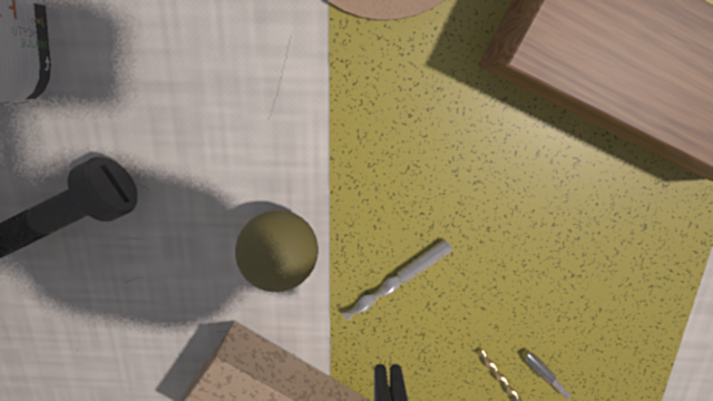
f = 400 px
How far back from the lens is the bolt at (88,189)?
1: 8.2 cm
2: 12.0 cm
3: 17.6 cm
3
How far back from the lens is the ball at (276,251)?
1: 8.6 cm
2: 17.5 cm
2
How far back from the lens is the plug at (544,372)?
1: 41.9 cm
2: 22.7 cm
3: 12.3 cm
2
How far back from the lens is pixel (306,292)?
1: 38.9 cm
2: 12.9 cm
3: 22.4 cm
3
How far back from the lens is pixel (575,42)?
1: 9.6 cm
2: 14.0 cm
2
